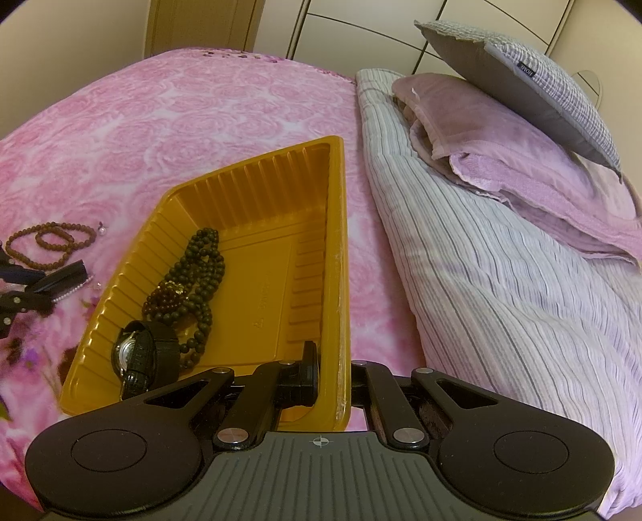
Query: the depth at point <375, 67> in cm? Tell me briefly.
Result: Around 175.9 cm.
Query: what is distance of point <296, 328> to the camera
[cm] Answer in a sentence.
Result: I'd estimate 21.3 cm.
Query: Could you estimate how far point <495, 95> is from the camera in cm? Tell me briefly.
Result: Maybe 39.6 cm.
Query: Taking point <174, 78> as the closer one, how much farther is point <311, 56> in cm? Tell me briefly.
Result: Around 107.5 cm, I think.
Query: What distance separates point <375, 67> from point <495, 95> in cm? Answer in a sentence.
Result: My estimate is 181.3 cm.
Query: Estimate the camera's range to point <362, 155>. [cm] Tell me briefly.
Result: Estimated at 60.0 cm.
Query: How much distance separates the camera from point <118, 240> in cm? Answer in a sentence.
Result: It's about 29.2 cm away.
